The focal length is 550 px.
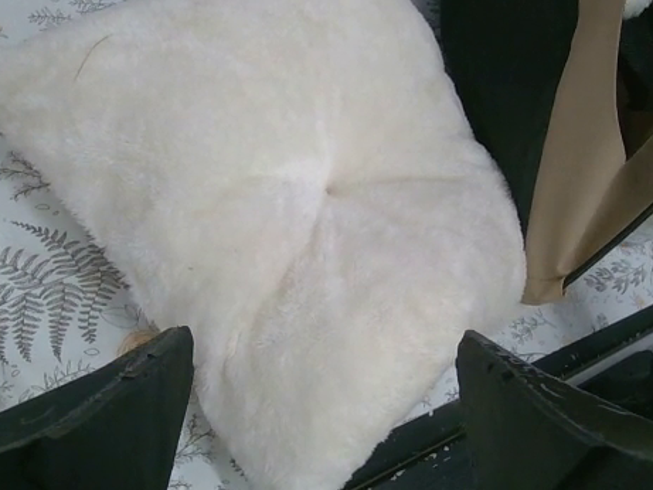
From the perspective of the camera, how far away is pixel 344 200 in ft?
1.366

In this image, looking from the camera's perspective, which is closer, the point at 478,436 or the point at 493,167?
the point at 478,436

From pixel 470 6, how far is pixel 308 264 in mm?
323

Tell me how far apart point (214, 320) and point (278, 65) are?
0.567ft

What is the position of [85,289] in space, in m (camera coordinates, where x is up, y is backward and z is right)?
(-0.031, -0.380, -0.166)

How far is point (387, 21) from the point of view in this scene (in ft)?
1.430

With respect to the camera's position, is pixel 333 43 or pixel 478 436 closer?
pixel 478 436

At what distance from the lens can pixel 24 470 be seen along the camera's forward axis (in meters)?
0.067

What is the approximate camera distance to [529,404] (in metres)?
0.094

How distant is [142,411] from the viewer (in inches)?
4.25

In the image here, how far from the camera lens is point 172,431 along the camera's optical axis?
13.0cm

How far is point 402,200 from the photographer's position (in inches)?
16.20

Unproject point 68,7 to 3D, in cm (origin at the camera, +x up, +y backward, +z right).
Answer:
(19.2, -45.5, -20.9)

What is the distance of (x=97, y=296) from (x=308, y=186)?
0.166 meters

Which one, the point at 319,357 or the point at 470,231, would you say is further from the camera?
the point at 470,231

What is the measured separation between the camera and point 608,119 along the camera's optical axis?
39.4 centimetres

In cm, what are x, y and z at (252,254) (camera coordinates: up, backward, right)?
(-0.6, -33.1, -4.4)

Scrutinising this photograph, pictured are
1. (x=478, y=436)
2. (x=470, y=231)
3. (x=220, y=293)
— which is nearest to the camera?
(x=478, y=436)

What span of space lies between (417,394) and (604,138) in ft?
0.748

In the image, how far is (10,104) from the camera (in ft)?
1.090

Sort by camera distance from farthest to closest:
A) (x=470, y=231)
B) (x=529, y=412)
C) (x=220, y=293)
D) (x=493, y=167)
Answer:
(x=493, y=167) > (x=470, y=231) > (x=220, y=293) > (x=529, y=412)

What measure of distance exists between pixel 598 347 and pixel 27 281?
534mm

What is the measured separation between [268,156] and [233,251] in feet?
0.235
